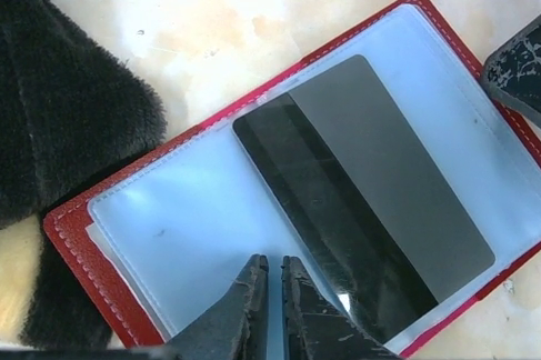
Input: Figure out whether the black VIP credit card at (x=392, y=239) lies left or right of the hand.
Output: To reach the black VIP credit card, the hand has to go right.
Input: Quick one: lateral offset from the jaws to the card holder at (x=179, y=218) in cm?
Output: The horizontal offset in the image from the tool tip to the card holder is 3.0 cm left.
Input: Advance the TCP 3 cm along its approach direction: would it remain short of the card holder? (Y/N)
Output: N
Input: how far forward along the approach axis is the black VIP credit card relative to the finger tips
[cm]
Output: Along where the gripper points, the separation between its tips and the black VIP credit card is 1.2 cm.
